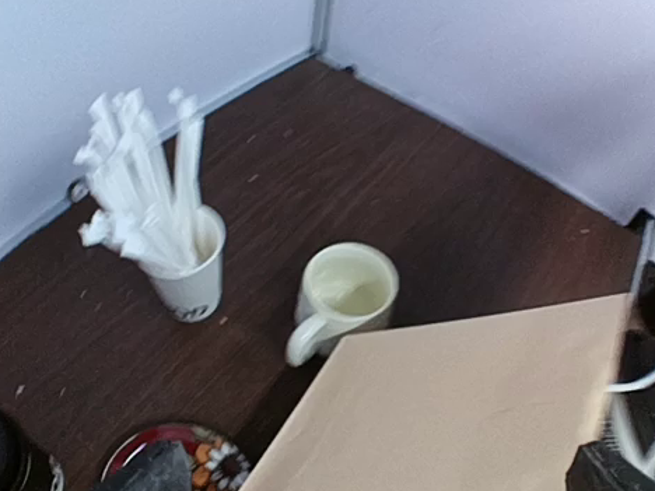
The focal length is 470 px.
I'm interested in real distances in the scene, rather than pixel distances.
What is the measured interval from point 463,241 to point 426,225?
0.06 meters

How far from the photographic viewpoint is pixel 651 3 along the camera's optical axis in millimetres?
491

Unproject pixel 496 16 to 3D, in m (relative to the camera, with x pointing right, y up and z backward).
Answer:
(0.266, 0.371, -0.663)

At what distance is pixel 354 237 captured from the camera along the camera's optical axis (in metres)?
0.60

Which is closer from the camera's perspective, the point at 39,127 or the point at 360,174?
the point at 39,127

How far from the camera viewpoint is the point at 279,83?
2.629 feet

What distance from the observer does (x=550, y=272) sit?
1.960 feet

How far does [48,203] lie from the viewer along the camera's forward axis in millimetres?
595

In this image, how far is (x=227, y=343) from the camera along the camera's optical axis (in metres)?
0.50

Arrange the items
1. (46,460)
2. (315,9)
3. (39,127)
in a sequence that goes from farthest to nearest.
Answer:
(315,9) > (39,127) > (46,460)

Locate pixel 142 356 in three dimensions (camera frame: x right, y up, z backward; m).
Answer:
(-0.202, -0.119, -0.478)

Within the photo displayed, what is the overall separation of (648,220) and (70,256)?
0.90 m

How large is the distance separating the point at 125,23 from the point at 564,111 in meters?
0.68

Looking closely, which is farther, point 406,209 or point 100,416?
point 406,209

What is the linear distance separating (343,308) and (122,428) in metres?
0.28

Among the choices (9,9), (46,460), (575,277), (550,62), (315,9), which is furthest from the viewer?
(315,9)

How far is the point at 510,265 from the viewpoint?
1.966ft

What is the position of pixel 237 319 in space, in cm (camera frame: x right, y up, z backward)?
(-10.1, -8.2, -51.7)

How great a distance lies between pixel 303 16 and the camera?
83.1 cm

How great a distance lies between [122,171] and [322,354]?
0.28 meters

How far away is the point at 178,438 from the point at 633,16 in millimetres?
784

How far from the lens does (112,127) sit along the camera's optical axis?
0.39 m
